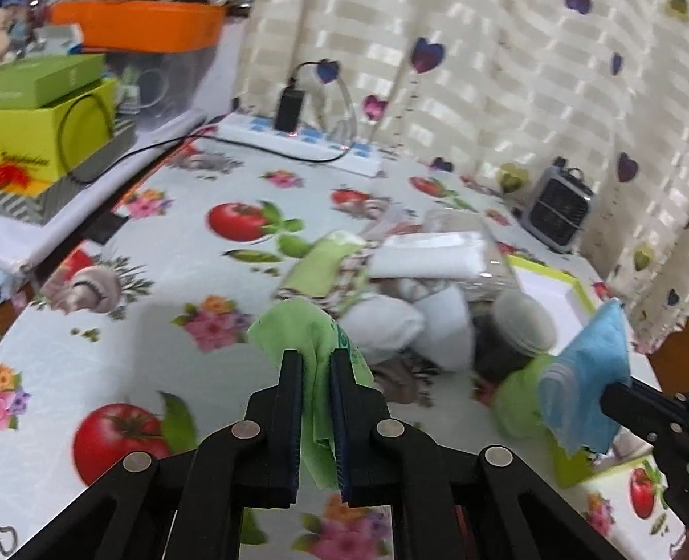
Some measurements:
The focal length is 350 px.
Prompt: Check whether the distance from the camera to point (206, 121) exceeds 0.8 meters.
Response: No.

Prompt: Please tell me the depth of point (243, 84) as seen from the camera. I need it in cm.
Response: Roughly 56.8 centimeters.

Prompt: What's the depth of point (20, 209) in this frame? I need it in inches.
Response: Roughly 9.5 inches.

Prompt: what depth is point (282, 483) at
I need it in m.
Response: Roughly 0.065 meters.

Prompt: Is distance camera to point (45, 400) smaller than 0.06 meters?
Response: No.

